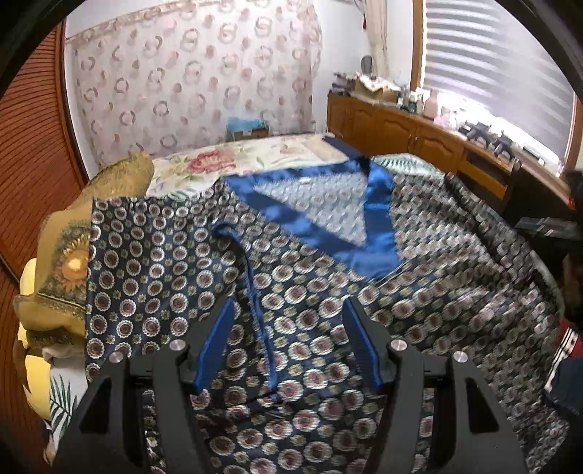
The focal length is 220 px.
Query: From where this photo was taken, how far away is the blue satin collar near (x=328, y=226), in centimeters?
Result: 24.3cm
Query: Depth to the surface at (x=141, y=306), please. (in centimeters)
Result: 15.0cm
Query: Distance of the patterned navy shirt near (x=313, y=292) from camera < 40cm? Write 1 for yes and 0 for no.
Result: 1
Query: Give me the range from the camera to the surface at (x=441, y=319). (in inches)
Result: 5.5in
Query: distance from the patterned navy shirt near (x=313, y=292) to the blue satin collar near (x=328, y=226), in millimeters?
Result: 92mm
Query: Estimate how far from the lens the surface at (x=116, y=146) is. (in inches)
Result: 55.6in
